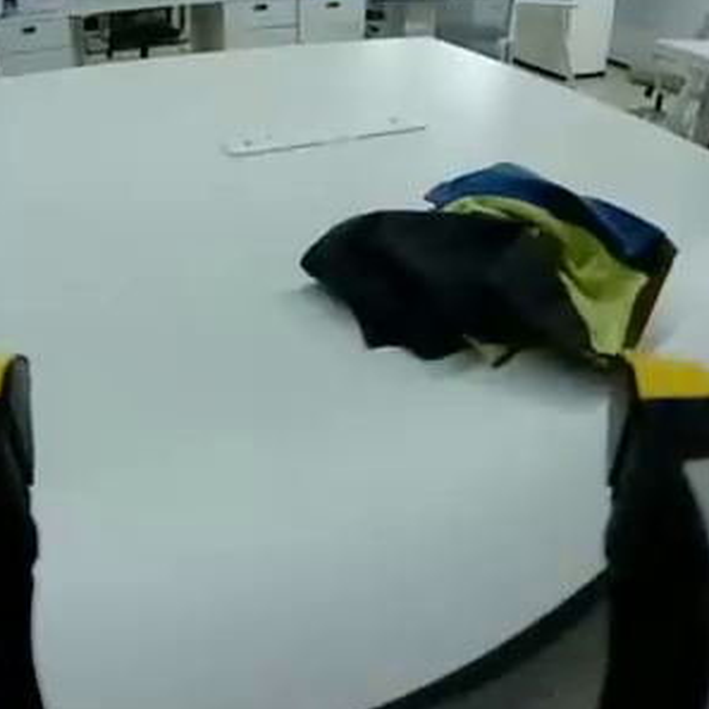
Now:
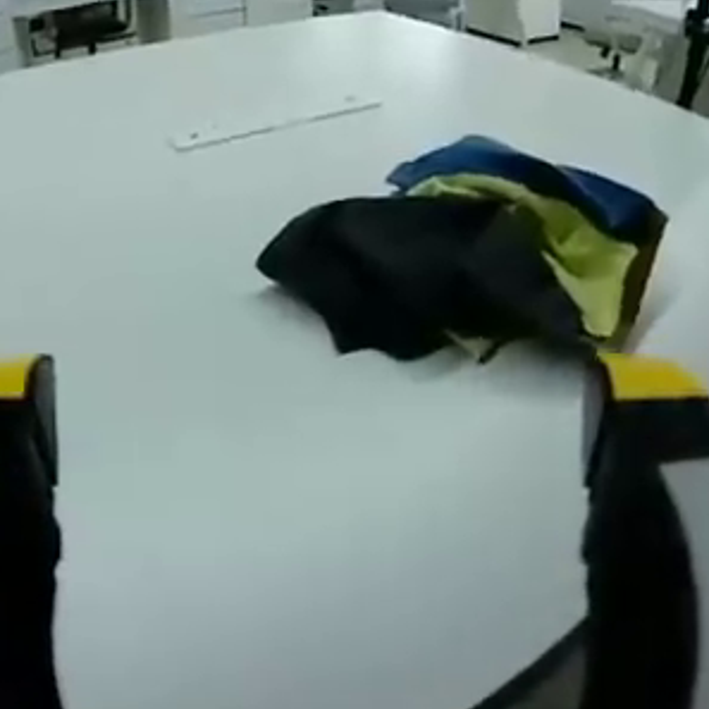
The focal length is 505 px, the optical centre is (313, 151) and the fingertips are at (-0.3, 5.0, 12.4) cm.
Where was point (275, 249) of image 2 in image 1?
[317, 251]
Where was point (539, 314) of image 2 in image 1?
[552, 328]
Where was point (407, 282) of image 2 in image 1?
[439, 290]
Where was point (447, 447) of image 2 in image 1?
[459, 438]
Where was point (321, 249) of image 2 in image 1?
[360, 254]
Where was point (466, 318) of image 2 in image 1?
[486, 326]
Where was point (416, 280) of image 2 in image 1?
[447, 288]
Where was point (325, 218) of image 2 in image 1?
[365, 227]
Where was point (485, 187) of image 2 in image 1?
[512, 210]
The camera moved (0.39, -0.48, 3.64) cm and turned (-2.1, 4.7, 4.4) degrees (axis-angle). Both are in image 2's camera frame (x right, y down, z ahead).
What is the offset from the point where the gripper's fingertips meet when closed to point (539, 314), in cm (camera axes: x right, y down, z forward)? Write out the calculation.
In image 1: (552, 328)
Lens distortion: too large to triangulate
Depth ~ 27.8 cm
Right of the camera ~ 13.9 cm
Down from the camera ~ 10.1 cm
Offset = (right, down, depth) - fingertips = (13.9, 10.1, 27.8) - (-0.3, 5.0, 12.4) = (14.2, 5.1, 15.4) cm
Between the fingers? no
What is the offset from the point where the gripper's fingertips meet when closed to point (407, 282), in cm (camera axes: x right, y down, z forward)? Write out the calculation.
In image 1: (439, 290)
Lens distortion: too large to triangulate
Depth ~ 30.7 cm
Right of the camera ~ 5.9 cm
Down from the camera ~ 8.3 cm
Offset = (right, down, depth) - fingertips = (5.9, 8.3, 30.7) - (-0.3, 5.0, 12.4) = (6.2, 3.3, 18.3) cm
Between the fingers? no
